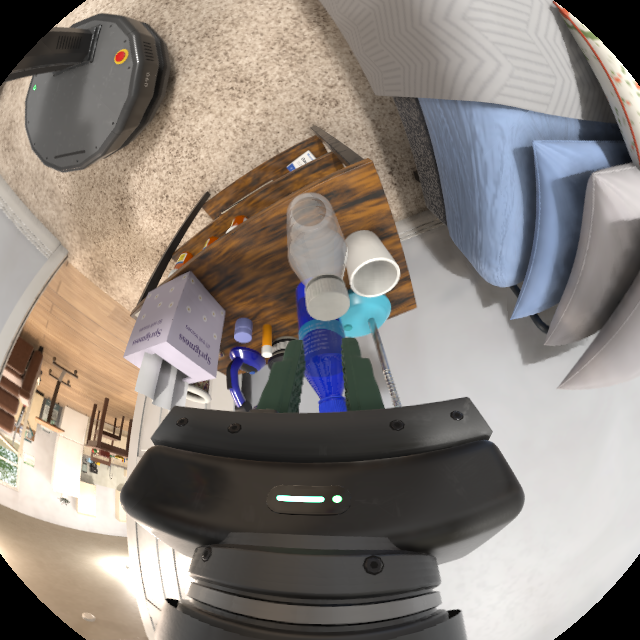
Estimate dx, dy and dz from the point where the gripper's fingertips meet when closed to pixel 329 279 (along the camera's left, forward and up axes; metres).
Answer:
(-0.005, 0.018, 0.053)

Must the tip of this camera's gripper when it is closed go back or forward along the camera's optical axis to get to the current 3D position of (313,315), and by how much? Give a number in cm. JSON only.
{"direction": "forward", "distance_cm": 2.8}

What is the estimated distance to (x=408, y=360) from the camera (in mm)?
675

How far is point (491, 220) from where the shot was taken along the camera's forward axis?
13.91 inches

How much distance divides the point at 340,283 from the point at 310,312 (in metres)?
0.033

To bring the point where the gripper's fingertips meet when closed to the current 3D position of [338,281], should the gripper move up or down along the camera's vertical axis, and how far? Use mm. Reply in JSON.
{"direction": "up", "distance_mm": 52}

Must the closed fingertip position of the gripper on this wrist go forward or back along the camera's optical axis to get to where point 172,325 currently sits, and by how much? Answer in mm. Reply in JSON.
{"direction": "forward", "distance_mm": 106}

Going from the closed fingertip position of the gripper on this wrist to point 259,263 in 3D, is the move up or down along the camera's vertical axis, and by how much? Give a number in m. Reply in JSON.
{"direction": "up", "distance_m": 0.107}

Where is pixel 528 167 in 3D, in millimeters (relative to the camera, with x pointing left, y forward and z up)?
(-343, 226, 251)

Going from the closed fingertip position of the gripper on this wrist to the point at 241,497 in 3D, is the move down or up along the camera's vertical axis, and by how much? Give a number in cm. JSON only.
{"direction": "down", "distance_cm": 2.0}

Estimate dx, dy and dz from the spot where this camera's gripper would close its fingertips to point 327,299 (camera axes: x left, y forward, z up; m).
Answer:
(-0.003, 0.016, 0.037)

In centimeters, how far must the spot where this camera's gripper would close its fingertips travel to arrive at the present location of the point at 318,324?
15.5

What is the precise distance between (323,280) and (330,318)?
3.3 centimetres

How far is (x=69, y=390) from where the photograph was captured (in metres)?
2.108

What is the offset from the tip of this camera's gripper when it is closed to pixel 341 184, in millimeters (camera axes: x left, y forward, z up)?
(-25, 103, 191)

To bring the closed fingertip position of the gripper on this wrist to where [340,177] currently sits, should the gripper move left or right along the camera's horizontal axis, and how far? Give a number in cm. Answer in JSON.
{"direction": "right", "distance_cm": 2.3}

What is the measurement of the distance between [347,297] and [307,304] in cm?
3.1

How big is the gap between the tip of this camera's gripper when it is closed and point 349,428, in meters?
0.097

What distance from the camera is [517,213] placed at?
0.302 meters

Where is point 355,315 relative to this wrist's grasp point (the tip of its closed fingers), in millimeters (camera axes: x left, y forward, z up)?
(-61, 261, 30)
